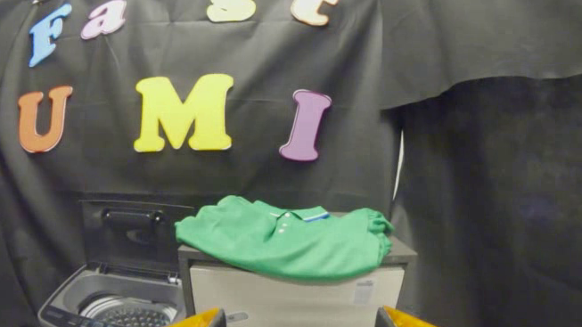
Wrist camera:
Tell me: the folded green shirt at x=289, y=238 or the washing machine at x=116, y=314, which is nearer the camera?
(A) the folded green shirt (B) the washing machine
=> (A) the folded green shirt
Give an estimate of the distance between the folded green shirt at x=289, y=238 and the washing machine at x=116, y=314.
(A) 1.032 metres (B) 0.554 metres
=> (B) 0.554 metres
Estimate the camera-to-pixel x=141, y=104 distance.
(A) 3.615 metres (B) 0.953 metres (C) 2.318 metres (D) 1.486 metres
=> (B) 0.953 metres
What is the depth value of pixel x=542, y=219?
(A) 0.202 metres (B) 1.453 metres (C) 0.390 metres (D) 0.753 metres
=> (C) 0.390 metres
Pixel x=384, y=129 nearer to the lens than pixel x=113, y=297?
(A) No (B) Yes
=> (A) No
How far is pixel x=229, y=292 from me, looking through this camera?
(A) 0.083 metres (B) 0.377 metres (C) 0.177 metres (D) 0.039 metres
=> (B) 0.377 metres
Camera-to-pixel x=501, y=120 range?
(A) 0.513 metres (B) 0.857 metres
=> (A) 0.513 metres
